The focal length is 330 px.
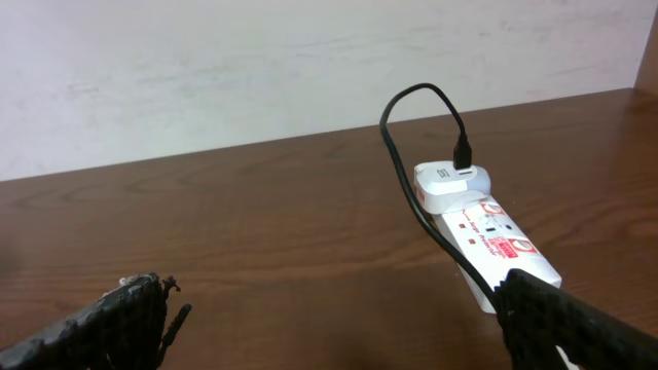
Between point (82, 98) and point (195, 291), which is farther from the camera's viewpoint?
point (82, 98)

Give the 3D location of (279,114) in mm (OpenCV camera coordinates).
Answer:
(-83, -121, 589)

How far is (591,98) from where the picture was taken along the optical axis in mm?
586

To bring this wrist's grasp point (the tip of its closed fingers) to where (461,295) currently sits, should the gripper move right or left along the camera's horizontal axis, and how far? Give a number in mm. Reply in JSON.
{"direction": "right", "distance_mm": 110}

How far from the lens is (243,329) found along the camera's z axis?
280mm

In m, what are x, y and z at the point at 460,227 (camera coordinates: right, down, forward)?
(0.126, 0.042, 0.313)

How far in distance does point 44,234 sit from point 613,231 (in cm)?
68.7

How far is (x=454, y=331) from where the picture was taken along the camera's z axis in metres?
0.247

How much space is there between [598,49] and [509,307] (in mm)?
669

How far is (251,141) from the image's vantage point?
2.009ft

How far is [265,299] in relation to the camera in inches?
11.92

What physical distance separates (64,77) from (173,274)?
42.2cm

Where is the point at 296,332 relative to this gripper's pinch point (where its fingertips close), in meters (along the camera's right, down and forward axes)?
(-0.024, 0.086, 0.174)

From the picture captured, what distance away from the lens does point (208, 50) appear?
20.82 inches

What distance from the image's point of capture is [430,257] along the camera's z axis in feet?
1.018

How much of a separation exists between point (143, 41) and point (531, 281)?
60.2cm

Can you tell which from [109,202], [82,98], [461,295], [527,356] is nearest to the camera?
[527,356]

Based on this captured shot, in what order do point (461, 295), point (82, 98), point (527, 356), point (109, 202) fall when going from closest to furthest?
1. point (527, 356)
2. point (461, 295)
3. point (109, 202)
4. point (82, 98)

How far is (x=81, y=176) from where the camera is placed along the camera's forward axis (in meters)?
0.623

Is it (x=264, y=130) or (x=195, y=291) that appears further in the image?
(x=264, y=130)

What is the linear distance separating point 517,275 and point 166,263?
0.367 m

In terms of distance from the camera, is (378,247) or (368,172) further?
(368,172)

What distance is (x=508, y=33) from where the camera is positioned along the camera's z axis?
537 mm

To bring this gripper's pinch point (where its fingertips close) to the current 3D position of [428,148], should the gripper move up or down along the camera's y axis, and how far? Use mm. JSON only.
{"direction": "up", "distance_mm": 87}

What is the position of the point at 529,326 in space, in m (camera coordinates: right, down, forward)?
(0.051, 0.036, 0.083)

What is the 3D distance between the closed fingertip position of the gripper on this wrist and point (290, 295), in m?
0.220

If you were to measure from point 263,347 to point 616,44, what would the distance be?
2.323 ft
